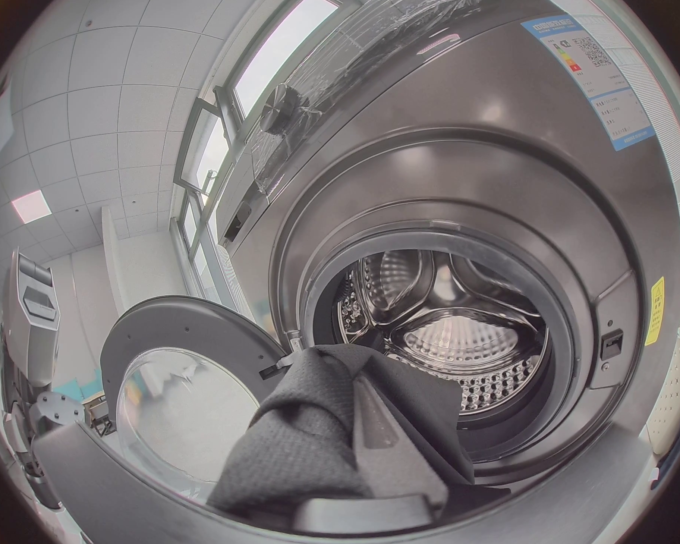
farther from lens, the point at x=295, y=196 or the point at x=176, y=222: point at x=176, y=222
which farther the point at x=513, y=227 vs the point at x=250, y=258: point at x=250, y=258
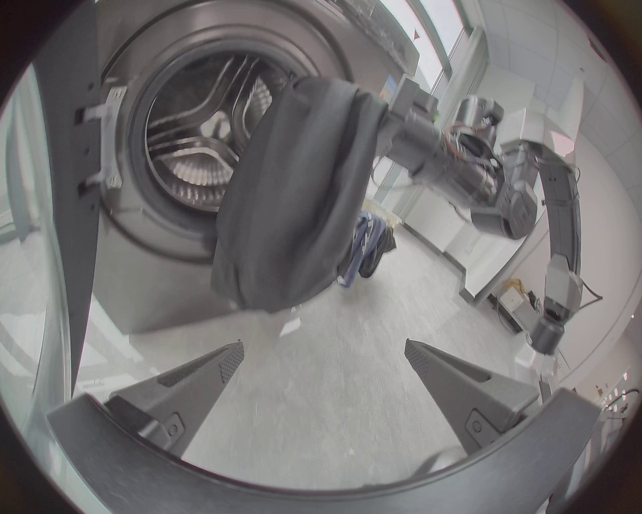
farther from lens, the point at x=283, y=389 or the point at x=421, y=327: point at x=421, y=327
which farther the point at x=297, y=358 vs the point at x=325, y=403: point at x=297, y=358
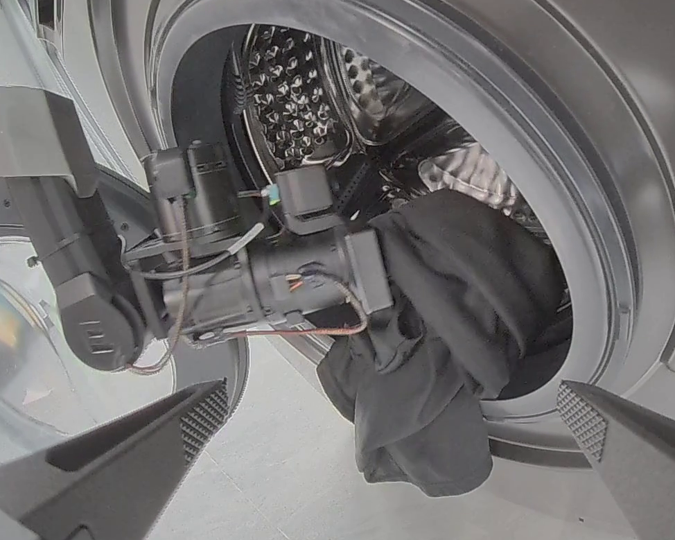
farther from lens, the point at x=71, y=247 or the point at x=403, y=153: point at x=403, y=153
